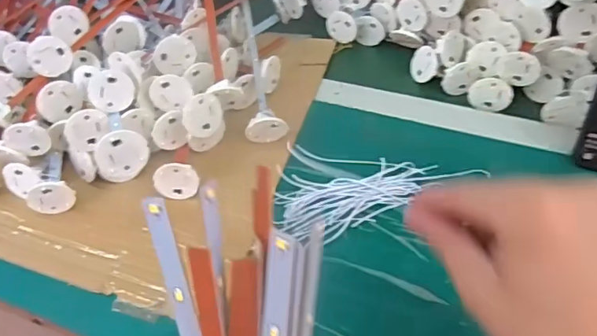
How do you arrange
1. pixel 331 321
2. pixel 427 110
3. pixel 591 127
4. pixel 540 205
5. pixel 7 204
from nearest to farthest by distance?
pixel 540 205 < pixel 331 321 < pixel 7 204 < pixel 591 127 < pixel 427 110

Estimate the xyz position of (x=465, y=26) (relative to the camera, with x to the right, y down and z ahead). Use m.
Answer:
(0.178, -0.154, 0.550)

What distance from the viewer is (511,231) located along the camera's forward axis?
0.763ft

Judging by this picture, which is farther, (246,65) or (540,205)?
(246,65)

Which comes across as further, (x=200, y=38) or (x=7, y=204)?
(x=200, y=38)

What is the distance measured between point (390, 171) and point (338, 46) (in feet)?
0.68

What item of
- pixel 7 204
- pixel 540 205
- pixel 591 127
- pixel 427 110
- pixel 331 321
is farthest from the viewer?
pixel 427 110

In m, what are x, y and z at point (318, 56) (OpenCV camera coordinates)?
(0.021, -0.129, 0.565)

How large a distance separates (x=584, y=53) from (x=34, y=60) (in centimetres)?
50.4

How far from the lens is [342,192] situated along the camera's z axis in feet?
1.41

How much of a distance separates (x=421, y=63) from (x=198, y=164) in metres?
0.27

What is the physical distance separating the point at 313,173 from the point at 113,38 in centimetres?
23.5

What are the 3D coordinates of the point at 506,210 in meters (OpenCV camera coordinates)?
(0.092, 0.018, 0.236)

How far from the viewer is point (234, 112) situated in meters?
0.49

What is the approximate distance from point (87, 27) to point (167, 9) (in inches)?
4.93

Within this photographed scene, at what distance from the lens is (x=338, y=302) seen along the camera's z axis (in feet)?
1.23

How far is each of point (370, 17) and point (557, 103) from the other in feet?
0.69

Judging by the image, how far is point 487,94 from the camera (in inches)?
20.44

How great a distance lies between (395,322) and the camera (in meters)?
0.37

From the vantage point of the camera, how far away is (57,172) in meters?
0.41

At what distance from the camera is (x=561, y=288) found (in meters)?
0.22

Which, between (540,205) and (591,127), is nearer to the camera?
(540,205)

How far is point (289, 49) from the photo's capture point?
57.1cm
